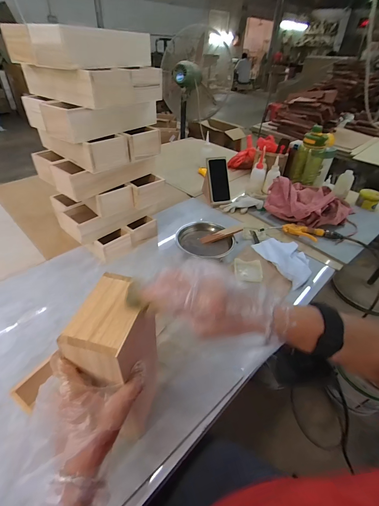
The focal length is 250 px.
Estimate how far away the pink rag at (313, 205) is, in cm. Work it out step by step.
Edges: (267, 194), (351, 213)
Physical size ≈ 31.4 cm
Size in the image = √((351 − 267)² + (213 − 194)²) = 86 px
Distance from the camera = focal length × physical size ÷ size in the image = 250 × 31.4 ÷ 86 = 91.3 cm
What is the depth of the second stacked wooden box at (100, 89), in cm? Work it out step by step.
Edges: (26, 85), (162, 88)
Physical size ≈ 32.9 cm
Size in the image = √((162 − 26)² + (88 − 85)²) = 136 px
Distance from the camera = focal length × physical size ÷ size in the image = 250 × 32.9 ÷ 136 = 60.5 cm
